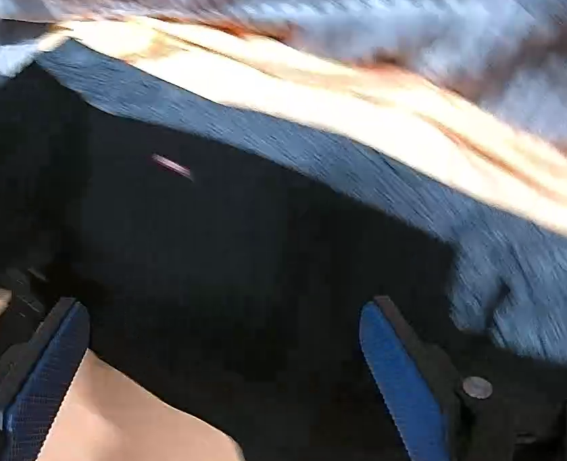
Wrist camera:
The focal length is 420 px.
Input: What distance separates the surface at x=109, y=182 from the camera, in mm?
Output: 276 mm
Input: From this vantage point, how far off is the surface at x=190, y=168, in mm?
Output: 267 mm
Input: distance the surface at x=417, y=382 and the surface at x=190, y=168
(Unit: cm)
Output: 21.6 cm
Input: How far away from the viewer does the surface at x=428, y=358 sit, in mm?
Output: 90 mm
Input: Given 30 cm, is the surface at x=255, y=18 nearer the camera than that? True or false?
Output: True
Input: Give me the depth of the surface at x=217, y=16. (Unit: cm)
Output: 24.7 cm
